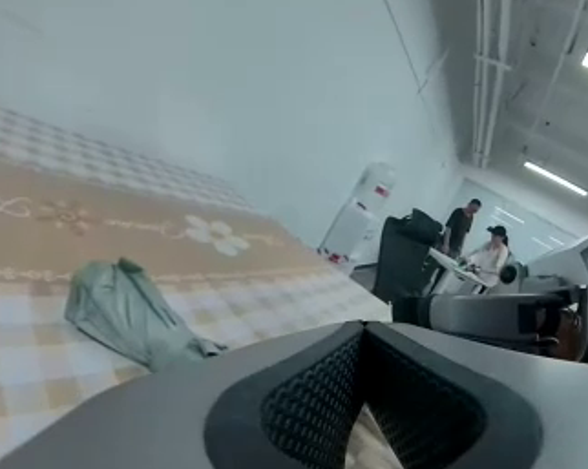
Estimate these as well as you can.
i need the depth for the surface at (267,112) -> ~1276 mm
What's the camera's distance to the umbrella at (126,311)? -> ~297 mm
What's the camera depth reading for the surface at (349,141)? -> ~1869 mm
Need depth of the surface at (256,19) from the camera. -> ~943 mm
